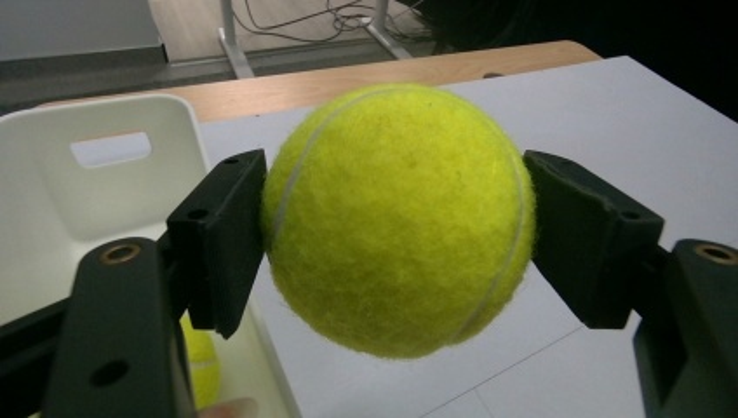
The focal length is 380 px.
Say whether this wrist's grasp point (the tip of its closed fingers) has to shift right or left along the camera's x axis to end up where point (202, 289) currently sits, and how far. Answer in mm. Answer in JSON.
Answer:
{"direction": "left", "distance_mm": 38}

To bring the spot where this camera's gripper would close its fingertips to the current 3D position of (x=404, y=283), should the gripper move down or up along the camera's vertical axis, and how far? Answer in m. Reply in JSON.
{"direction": "down", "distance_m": 0.019}

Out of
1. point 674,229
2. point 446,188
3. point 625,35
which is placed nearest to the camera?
point 446,188

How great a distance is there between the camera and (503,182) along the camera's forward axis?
7.8 cm

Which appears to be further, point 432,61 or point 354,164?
point 432,61

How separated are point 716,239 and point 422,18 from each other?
2.229 m

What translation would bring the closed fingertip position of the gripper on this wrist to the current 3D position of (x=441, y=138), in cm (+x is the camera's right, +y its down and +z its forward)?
(1.0, -0.9, -3.2)

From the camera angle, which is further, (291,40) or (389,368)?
(291,40)

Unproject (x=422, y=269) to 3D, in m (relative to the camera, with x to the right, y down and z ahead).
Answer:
(0.010, 0.011, 0.072)

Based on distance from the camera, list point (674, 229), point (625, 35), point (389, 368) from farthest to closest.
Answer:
point (625, 35) > point (674, 229) > point (389, 368)

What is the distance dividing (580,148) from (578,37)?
1.262 meters

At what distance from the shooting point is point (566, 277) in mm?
88

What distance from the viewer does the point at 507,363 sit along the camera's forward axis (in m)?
0.245

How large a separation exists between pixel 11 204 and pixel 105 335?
20.1 centimetres

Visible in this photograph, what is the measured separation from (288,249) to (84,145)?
1.076 feet

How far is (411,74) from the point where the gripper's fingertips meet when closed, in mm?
454

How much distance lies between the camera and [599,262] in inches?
3.06

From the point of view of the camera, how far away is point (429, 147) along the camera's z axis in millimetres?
74

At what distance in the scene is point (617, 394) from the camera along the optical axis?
0.241 meters

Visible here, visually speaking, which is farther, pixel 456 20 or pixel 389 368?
pixel 456 20

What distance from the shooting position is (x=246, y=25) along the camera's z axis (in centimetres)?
199.8

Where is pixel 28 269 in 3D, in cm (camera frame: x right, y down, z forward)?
(-17.4, 3.0, 19.1)

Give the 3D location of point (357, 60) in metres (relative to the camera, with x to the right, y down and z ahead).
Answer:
(-0.059, -0.763, 1.929)

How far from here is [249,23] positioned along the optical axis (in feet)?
6.647

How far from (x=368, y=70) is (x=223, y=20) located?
58.90 inches

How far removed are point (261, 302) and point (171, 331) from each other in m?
0.202

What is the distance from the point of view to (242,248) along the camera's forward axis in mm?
86
